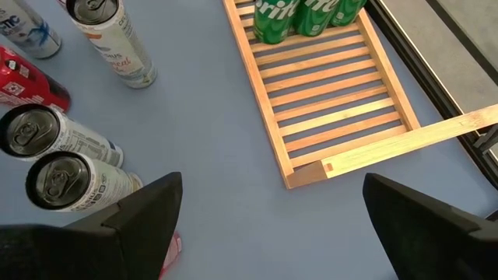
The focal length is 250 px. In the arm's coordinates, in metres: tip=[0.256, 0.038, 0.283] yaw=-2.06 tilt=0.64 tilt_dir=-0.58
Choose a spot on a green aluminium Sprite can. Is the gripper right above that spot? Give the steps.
Green aluminium Sprite can: at (267, 20)
Where the gripper would land: (246, 205)
Gap right in the picture ≈ 0.028 m
Gap up in the picture ≈ 0.289 m
Picture right, in the arm's axes = (cos(yaw), sin(yaw)) = (cos(-2.06), sin(-2.06)) = (-0.470, -0.883)
Picture up, in the arm's axes = (-sin(yaw), cos(yaw)) = (0.883, -0.470)
Move = gap right × picture right + gap up × picture up = 0.028 × (-0.470, -0.883) + 0.289 × (0.883, -0.470) = (0.242, -0.161) m
New position = tip + move = (0.256, 0.038) + (0.242, -0.161) = (0.498, -0.123) m
Length of the move = √(0.242² + (-0.161)²) = 0.291 m
Lined up (within 0.02 m)? 0.291 ≥ 0.02, so no
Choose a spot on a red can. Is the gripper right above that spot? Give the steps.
Red can: at (28, 86)
Where the gripper would land: (246, 205)
Gap right in the picture ≈ -0.281 m
Gap up in the picture ≈ 0.140 m
Picture right, in the arm's axes = (cos(yaw), sin(yaw)) = (cos(-2.06), sin(-2.06)) = (-0.470, -0.883)
Picture up, in the arm's axes = (-sin(yaw), cos(yaw)) = (0.883, -0.470)
Move = gap right × picture right + gap up × picture up = -0.281 × (-0.470, -0.883) + 0.140 × (0.883, -0.470) = (0.256, 0.182) m
New position = tip + move = (0.256, 0.038) + (0.256, 0.182) = (0.512, 0.220) m
Length of the move = √(0.256² + 0.182²) = 0.314 m
Lined up (within 0.02 m)? 0.314 ≥ 0.02, so no
